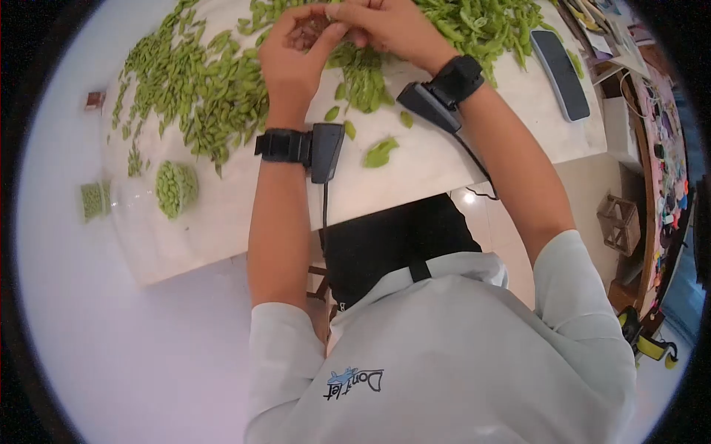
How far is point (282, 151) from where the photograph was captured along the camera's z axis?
22.2cm

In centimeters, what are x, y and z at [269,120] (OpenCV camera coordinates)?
(-10.3, -12.0, 20.7)

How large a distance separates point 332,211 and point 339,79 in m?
0.174

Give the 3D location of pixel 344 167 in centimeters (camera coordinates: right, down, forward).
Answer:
(-2.5, -8.1, 27.2)

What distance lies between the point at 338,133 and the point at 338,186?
0.223 ft

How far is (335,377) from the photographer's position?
0.215 m

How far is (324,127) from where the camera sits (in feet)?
0.787

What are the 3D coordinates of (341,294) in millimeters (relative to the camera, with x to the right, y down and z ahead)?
(-43, 117, 416)

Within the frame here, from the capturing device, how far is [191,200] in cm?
28.8

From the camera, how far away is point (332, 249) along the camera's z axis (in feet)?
1.377

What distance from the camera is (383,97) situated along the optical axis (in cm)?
23.6

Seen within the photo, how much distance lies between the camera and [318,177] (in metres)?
0.250

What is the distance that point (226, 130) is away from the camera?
26.6cm

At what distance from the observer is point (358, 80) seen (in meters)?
0.230
